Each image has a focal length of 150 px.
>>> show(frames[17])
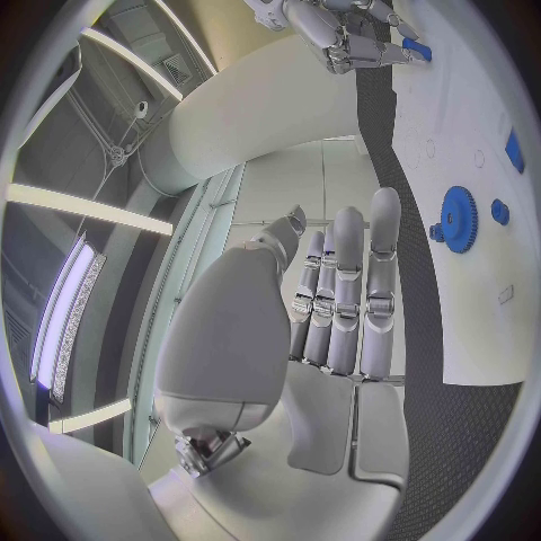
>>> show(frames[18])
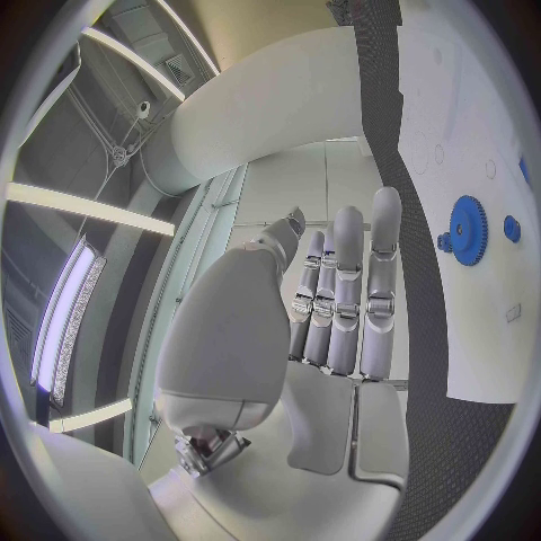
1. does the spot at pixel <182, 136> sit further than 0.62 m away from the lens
Yes.
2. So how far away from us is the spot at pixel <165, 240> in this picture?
1.38 m.
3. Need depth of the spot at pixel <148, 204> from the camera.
1.37 m.
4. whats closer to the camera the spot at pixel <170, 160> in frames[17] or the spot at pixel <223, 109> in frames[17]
The spot at pixel <223, 109> in frames[17].
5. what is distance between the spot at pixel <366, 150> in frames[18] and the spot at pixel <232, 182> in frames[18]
1.77 m.
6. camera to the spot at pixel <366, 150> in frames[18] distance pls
1.11 m.
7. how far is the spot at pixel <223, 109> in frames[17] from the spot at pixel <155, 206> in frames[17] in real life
1.27 m.
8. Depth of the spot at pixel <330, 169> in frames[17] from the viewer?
1.24 m.
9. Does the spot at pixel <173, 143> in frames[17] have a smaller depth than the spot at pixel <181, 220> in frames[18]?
Yes.
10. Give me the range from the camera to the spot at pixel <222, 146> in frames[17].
1.18 m.
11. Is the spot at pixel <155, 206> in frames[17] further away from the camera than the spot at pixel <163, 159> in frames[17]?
Yes.
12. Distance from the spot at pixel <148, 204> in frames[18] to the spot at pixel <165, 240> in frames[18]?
0.49 m.
